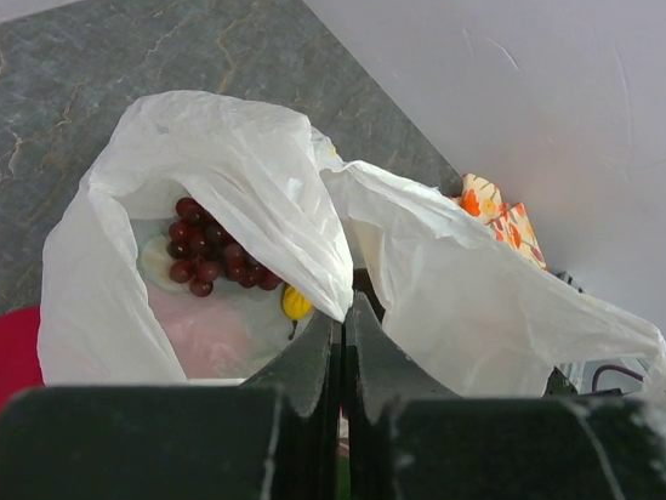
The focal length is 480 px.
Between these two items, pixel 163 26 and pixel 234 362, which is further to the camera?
pixel 163 26

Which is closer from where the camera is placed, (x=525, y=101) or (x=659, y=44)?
(x=659, y=44)

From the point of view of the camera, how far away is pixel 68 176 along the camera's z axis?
0.435 m

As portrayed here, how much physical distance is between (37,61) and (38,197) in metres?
0.147

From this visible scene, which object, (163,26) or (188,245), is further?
(163,26)

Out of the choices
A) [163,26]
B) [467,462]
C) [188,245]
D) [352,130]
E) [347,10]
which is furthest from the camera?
[347,10]

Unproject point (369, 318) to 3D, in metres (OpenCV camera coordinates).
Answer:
(0.009, 0.017, 0.120)

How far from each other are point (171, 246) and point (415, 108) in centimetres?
49.8

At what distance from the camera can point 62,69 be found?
1.547 feet

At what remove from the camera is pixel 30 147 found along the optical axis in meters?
0.427

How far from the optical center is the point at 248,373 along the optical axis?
0.452 m

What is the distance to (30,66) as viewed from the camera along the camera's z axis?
45.6 centimetres

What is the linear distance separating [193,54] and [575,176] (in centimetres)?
58.2

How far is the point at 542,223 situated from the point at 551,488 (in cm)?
85.2

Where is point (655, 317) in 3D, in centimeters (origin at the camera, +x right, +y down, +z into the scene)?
(56.3, 11.8, 80.3)

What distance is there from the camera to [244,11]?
64.8cm

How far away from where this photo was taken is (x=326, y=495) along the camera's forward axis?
6.6 centimetres

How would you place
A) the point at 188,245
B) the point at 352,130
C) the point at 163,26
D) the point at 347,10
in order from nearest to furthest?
the point at 188,245 → the point at 163,26 → the point at 352,130 → the point at 347,10

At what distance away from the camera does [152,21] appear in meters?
0.555

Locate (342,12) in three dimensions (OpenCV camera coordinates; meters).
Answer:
(0.016, -0.382, 0.757)

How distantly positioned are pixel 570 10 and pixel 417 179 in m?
0.297

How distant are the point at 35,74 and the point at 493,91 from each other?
0.591m

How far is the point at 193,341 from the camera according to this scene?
0.426m
